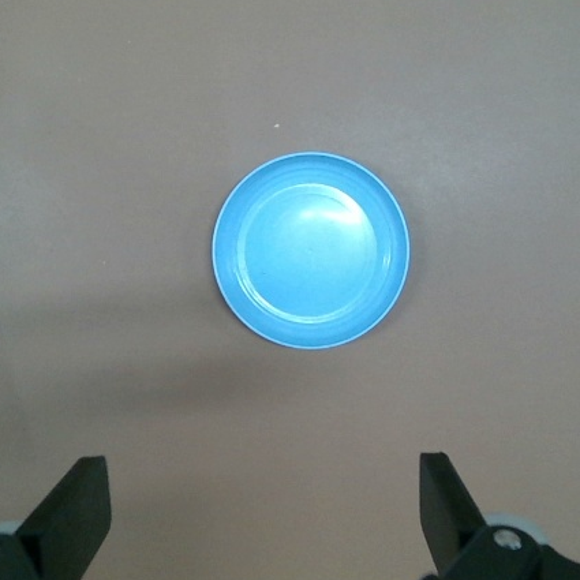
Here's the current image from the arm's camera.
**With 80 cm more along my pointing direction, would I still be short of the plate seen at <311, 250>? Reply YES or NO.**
NO.

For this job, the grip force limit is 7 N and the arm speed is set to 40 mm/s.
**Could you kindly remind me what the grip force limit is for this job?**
The grip force limit for this job is 7 N.

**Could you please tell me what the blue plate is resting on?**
A plain greyish-beige surface

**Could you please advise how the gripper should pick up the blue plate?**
Please grasp it gently by its raised rim and keep it level while lifting.

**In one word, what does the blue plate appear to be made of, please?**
Plastic

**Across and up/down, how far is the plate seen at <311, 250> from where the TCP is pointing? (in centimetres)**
2.7 cm to the right and 3.6 cm up.

